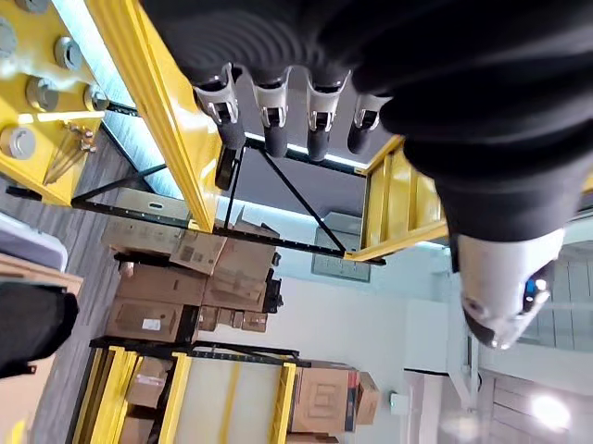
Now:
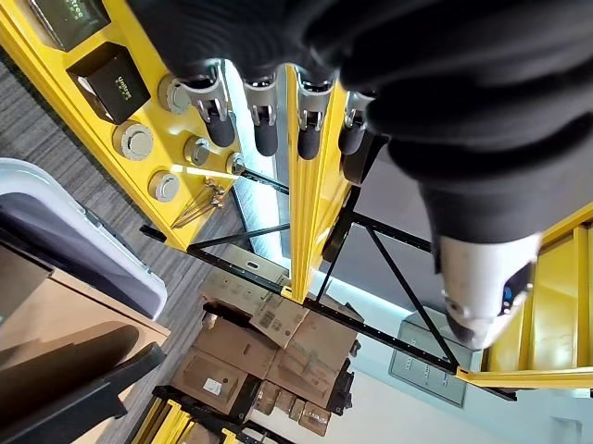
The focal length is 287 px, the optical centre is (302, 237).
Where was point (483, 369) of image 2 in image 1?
[362, 248]
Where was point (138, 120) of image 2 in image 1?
out of view
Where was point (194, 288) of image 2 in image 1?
[96, 240]
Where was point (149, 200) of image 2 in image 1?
[6, 160]
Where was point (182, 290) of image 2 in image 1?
[83, 245]
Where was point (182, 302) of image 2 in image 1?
[88, 257]
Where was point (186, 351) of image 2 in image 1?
[111, 303]
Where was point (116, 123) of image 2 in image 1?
out of view
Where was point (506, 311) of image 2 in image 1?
on the gripper
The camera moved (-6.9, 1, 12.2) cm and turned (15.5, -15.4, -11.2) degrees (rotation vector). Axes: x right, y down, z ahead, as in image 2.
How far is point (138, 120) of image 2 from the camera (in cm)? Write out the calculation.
Match in image 1: out of view, so can't triangulate
Depth by eye ≈ 61.2 cm
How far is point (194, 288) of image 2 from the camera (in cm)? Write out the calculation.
Match in image 1: (96, 240)
Lens distortion: small
Without the rotation = (96, 240) rotated by (-15.5, 15.4, 11.2) degrees = (189, 285)
Shift in x = 189 − 194 = -5 px, too small to triangulate
Depth by eye ≈ 166.5 cm
